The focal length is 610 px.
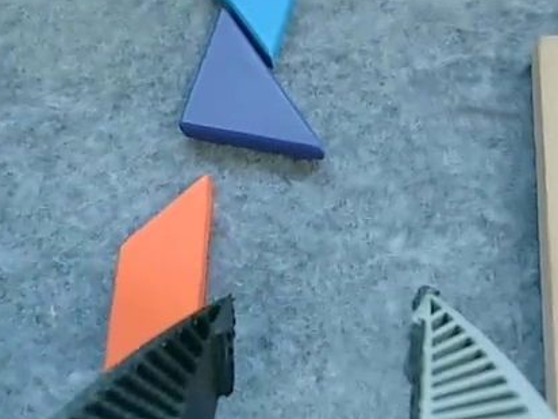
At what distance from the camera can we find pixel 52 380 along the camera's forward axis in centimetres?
17.5

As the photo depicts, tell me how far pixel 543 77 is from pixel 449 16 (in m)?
0.039

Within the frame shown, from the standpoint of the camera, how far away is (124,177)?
7.80 inches

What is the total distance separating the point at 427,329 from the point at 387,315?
0.195 ft

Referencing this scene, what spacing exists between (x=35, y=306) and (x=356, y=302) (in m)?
0.097

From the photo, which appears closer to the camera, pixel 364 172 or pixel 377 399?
pixel 377 399

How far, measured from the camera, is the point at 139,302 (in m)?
0.172

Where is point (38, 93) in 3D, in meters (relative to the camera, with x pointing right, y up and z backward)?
(-0.085, 0.041, -0.216)

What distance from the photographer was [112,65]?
0.710 feet

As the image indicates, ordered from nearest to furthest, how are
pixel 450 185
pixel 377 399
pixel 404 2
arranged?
pixel 377 399 < pixel 450 185 < pixel 404 2

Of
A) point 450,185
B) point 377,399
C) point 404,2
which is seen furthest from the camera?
point 404,2

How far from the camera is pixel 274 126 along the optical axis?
0.188 metres

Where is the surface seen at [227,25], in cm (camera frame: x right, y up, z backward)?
(-1.7, 6.2, -20.6)

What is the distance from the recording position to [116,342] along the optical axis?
0.555ft

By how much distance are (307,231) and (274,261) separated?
0.043 ft

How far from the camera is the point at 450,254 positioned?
17.4cm

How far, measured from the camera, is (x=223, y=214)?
188 mm

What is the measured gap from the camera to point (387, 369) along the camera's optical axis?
0.538 ft

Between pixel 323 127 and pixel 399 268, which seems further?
pixel 323 127

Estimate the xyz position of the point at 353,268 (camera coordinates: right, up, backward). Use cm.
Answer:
(2.1, -1.7, -17.6)

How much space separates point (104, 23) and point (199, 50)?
40 millimetres

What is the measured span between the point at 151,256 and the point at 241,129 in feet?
0.156

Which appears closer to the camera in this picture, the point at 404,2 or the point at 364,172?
the point at 364,172
